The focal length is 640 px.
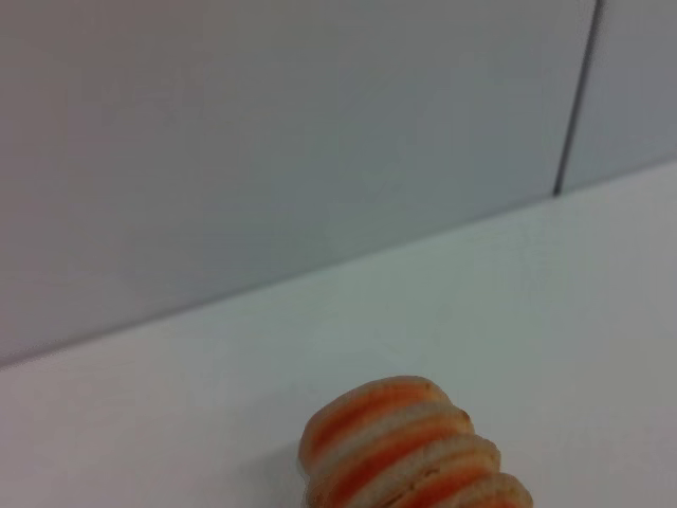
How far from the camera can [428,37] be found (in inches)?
9.12

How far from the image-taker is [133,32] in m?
0.19

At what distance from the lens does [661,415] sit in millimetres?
226

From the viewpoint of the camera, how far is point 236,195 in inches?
9.68

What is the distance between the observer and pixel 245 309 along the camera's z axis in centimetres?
27.6

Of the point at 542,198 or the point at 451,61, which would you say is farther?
the point at 542,198

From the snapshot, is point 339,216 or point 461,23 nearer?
point 461,23

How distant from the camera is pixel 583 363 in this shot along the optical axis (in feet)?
0.80

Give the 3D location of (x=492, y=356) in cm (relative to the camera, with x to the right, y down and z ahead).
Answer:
(6.2, 3.8, 24.8)

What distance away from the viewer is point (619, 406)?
23.0 cm

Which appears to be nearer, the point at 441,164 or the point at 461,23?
the point at 461,23

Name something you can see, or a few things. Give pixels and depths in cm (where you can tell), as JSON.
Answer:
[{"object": "grey wall", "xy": [266, 159], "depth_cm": 24.0}, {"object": "bread", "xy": [407, 450]}]

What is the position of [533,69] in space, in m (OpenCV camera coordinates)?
(0.081, -0.075, 0.259)

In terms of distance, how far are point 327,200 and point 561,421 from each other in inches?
4.76

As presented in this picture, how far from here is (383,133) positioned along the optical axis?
25.2 centimetres

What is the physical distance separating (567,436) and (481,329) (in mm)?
51

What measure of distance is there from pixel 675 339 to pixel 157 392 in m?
0.20

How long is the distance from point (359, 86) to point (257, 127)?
4.0 centimetres
